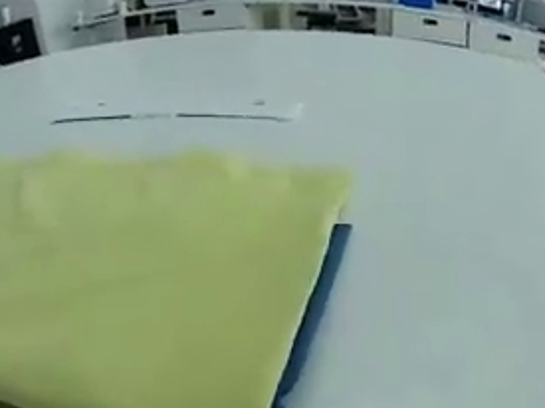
Prompt: Which one is farther, camera-wise: the surface at 371,46 or the blue template at pixel 304,345?
Response: the surface at 371,46

Prompt: Which of the surface at 147,103 and the surface at 131,315 is at the front, depth-wise?
Response: the surface at 131,315

Prompt: How much deeper does the surface at 320,183 sit in the image than the surface at 62,347? Measure in centimetres.
Response: 11.9 cm

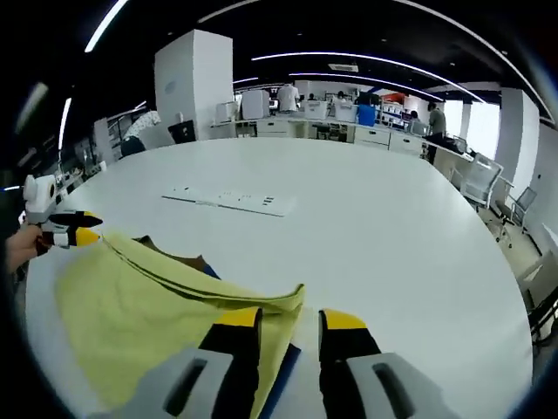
Prompt: Which one is farther, camera-wise: the surface at 323,287 or the white table at pixel 392,244?
Response: the white table at pixel 392,244

Prompt: Which of the surface at 236,329 and the long white strip at pixel 231,201 is at the front, depth-wise?
Response: the surface at 236,329

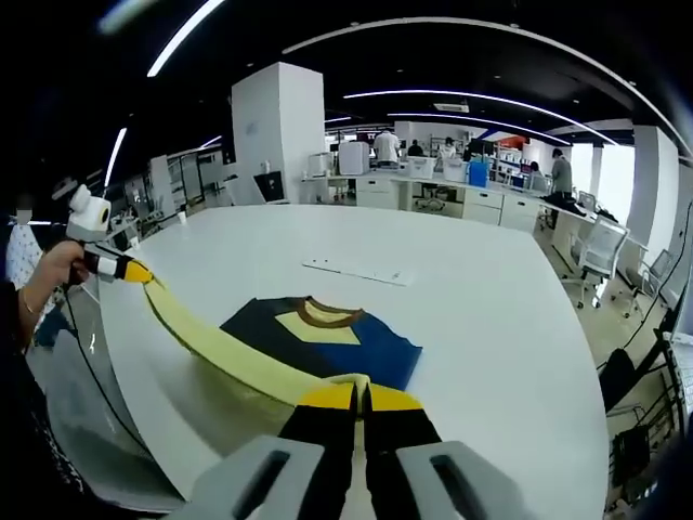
Prompt: Which one is farther, camera-wise: the surface at 267,239 or the brown collar at pixel 332,322?
Response: the surface at 267,239

Prompt: Which of the thin white strip at pixel 357,270 and the round white table at pixel 488,325 is at the front, depth-wise?
Response: the round white table

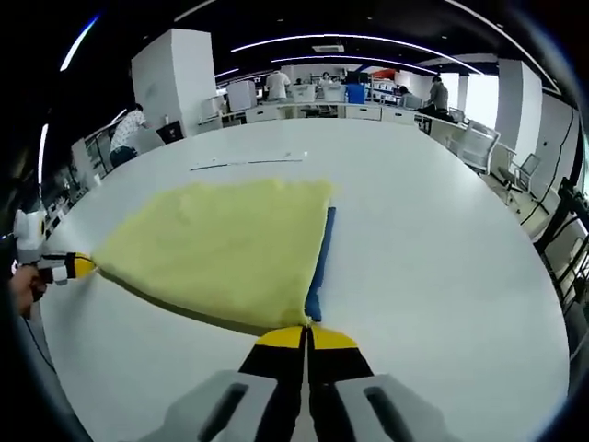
Prompt: Which one is farther, camera-wise: the template at pixel 319,267 or the surface at 350,326?
Response: the template at pixel 319,267

Prompt: Which of the surface at 315,121 and the surface at 251,190 is at the front, depth-wise?
Response: the surface at 251,190

